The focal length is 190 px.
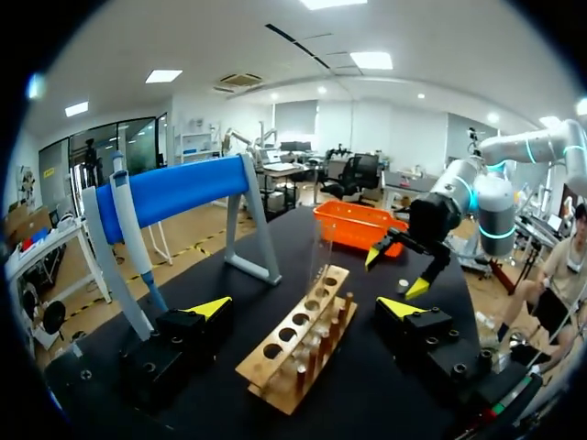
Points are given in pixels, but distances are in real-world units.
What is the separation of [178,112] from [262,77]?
213.4cm

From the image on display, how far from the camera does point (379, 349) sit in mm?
262

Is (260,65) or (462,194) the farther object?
(260,65)

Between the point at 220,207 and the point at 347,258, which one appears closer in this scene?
the point at 347,258

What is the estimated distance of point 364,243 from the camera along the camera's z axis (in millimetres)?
552

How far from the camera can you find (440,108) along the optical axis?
3229mm

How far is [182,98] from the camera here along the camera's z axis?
3173 millimetres

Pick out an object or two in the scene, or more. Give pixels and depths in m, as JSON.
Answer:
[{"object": "rack", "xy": [303, 335], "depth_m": 0.208}]

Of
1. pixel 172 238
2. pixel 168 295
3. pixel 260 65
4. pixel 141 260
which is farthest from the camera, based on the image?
pixel 260 65

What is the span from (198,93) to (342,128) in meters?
3.997

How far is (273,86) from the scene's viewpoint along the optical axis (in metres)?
3.576

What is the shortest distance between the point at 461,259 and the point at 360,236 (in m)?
2.003

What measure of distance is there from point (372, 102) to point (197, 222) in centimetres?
496.9

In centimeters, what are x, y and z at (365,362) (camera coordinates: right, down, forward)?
(9.8, 20.9, 24.3)

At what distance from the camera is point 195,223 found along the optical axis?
2553 mm

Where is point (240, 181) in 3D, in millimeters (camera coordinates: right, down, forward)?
(-112, -85, 330)

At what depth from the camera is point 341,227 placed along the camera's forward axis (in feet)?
1.848

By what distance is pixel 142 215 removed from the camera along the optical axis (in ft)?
0.602
